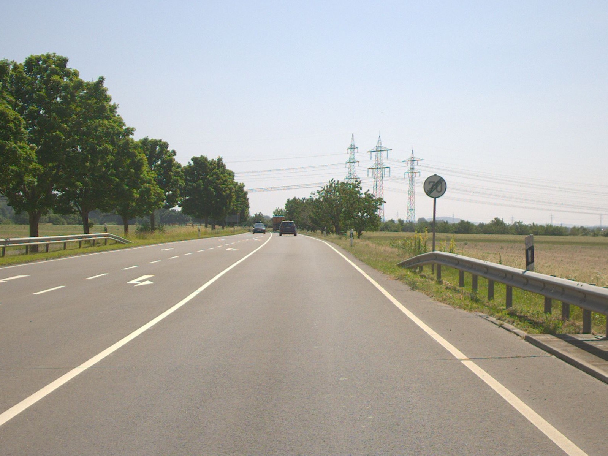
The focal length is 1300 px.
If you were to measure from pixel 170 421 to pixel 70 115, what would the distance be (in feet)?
178

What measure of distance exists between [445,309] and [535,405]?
11.5 meters

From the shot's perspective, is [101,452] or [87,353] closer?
[101,452]

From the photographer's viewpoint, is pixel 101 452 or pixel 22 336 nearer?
pixel 101 452

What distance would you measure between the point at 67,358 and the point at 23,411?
13.0 ft

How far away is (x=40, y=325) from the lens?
18.3m

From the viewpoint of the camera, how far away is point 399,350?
14.8 meters

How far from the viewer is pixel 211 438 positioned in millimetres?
8720

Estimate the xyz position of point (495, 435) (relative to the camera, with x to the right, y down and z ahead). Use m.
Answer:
(1.31, 1.41, 8.88)

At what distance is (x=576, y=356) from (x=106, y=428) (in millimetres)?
6072

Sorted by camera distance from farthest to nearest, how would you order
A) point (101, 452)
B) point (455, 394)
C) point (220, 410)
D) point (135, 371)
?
point (135, 371)
point (455, 394)
point (220, 410)
point (101, 452)

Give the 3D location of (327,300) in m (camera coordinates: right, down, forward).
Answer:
(0.44, 1.33, 24.34)

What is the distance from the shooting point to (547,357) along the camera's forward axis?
1412cm

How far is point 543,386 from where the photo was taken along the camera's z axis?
11.6 metres

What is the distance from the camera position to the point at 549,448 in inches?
331

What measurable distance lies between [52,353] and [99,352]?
0.51m

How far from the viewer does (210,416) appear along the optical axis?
9817 millimetres

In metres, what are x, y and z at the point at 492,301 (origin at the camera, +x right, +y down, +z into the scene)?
(3.29, 1.28, 22.76)

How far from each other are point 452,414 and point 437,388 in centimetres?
153

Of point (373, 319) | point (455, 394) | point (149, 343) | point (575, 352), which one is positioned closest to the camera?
point (455, 394)

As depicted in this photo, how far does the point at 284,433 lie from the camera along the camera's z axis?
9.22m

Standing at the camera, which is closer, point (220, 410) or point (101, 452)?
point (101, 452)

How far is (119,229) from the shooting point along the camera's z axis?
7158 centimetres
